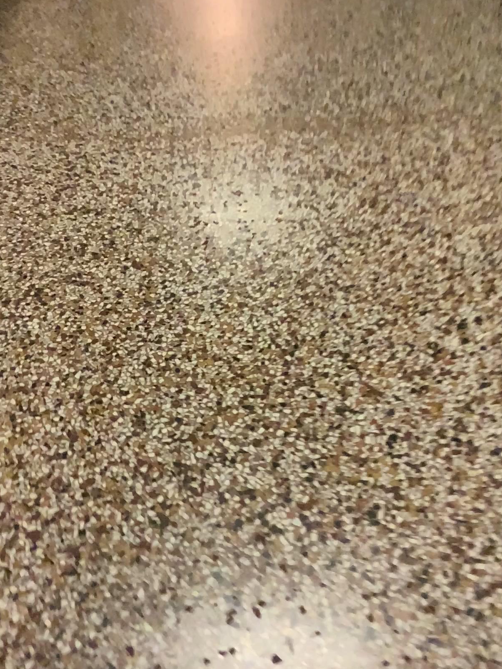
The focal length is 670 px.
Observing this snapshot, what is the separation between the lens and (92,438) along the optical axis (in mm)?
1427

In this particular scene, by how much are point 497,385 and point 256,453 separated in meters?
0.57

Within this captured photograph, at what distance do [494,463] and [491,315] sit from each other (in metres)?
0.44

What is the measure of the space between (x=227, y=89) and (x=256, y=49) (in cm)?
44

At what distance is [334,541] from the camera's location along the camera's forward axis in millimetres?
1249

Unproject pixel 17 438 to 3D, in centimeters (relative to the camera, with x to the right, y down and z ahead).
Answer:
(-50, 22, 143)

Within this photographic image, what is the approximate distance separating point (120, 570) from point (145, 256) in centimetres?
93

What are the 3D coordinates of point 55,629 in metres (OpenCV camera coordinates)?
(-0.34, 0.51, 1.14)

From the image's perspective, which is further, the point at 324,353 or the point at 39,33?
the point at 39,33

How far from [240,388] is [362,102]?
1.50 meters

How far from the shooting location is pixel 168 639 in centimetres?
113

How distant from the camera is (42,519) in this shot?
4.24ft

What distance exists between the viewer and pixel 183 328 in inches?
65.5

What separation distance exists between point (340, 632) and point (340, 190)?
1.36 metres

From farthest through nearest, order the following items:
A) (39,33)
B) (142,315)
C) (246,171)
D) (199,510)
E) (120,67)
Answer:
(39,33) > (120,67) > (246,171) > (142,315) > (199,510)

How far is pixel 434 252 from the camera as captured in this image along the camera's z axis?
6.07ft

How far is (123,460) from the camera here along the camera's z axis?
4.55ft

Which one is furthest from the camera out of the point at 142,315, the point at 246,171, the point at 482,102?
the point at 482,102

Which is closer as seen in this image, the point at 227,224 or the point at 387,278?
the point at 387,278

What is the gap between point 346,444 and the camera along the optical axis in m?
1.40

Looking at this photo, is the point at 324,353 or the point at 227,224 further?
the point at 227,224

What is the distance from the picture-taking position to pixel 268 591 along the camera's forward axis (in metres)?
1.18

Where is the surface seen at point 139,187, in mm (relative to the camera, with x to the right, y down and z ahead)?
(-359, -475, 2131)
